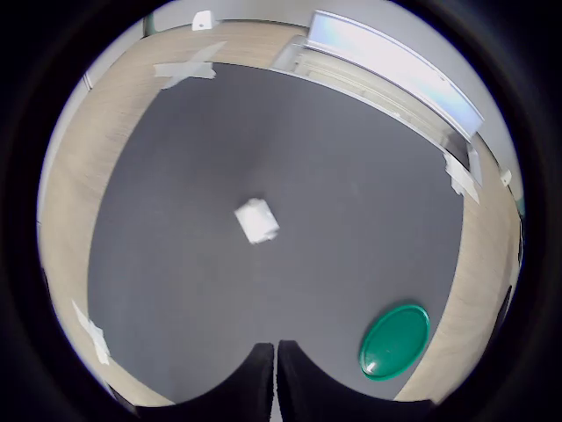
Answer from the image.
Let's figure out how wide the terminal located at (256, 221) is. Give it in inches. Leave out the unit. 1
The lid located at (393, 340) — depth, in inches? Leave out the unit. 7
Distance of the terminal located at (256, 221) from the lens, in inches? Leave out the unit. 7
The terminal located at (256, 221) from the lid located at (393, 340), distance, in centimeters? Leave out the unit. 17
